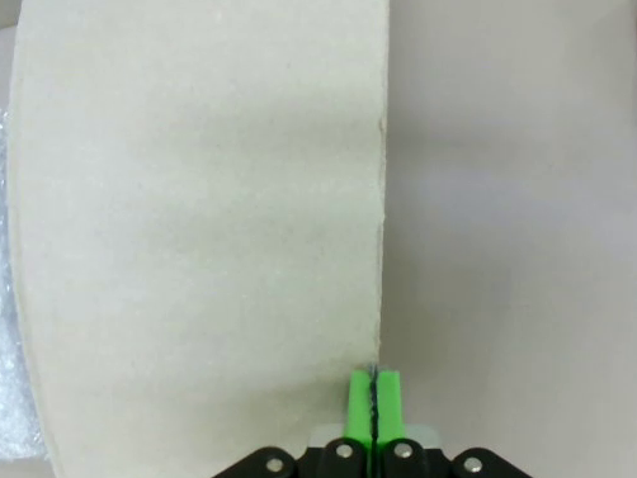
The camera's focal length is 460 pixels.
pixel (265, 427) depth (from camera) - 13.9 cm
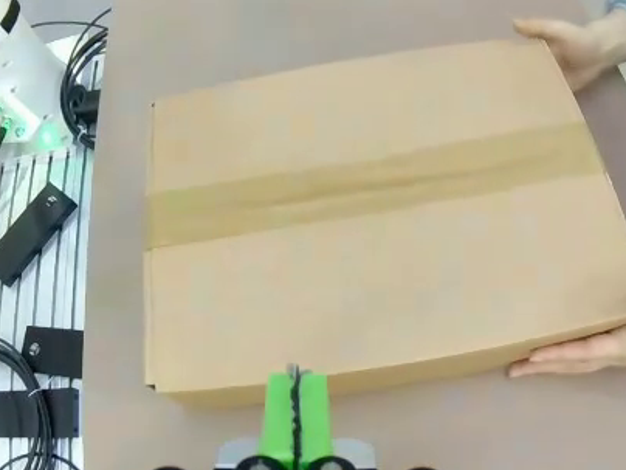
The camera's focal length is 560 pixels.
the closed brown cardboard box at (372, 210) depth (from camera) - 38.7 cm
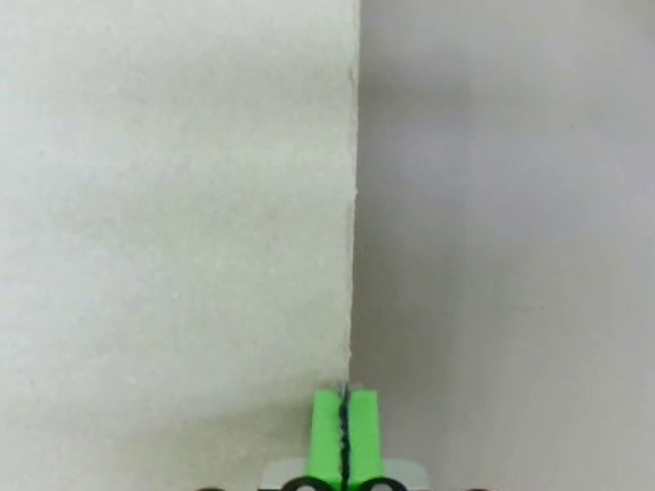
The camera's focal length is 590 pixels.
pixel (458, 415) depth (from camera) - 23.2 cm
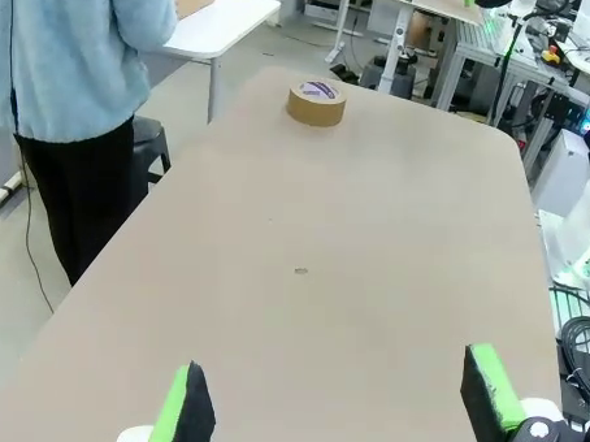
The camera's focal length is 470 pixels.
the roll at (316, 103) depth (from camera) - 84.2 cm
